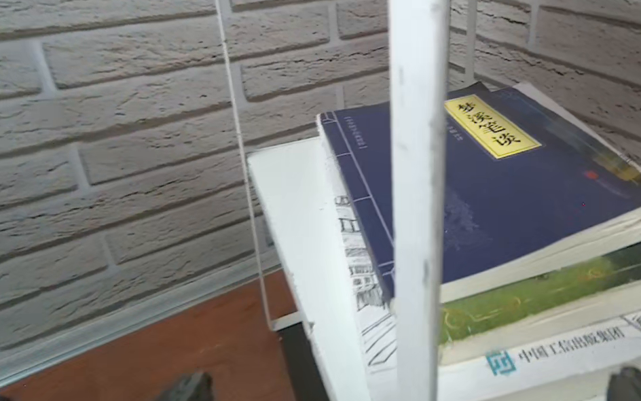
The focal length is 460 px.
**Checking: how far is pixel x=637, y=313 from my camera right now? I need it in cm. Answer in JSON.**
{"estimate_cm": 18}

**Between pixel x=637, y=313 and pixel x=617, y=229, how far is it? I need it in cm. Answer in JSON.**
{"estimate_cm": 4}

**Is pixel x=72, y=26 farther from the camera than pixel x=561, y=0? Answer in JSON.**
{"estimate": true}

